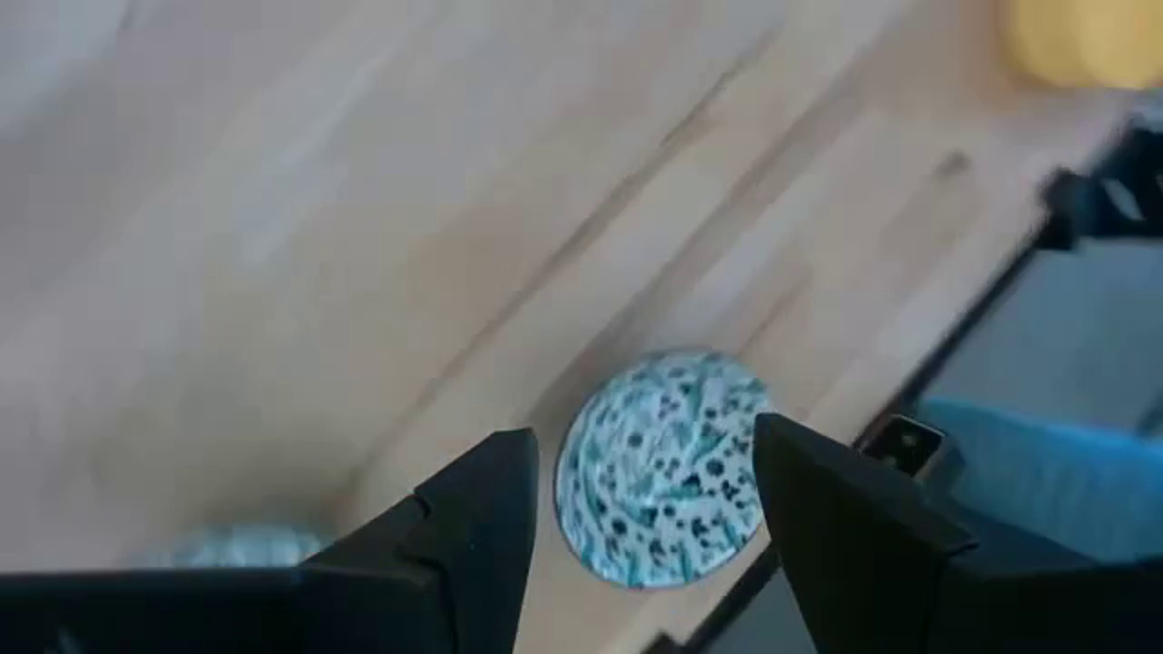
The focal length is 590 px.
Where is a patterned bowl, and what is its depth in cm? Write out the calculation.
Position in the image: (660, 515)
Endpoints: (648, 587), (675, 353)
Size in the image = sqrt((675 - 648)**2 + (587 - 353)**2) = 236 px
True size ~ 11.6 cm
Depth = focal length * true size / size in the image = 590 * 11.6 / 236 = 29.0 cm
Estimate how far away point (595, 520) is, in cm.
27.5
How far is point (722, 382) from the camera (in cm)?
28.0
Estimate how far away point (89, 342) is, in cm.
24.1
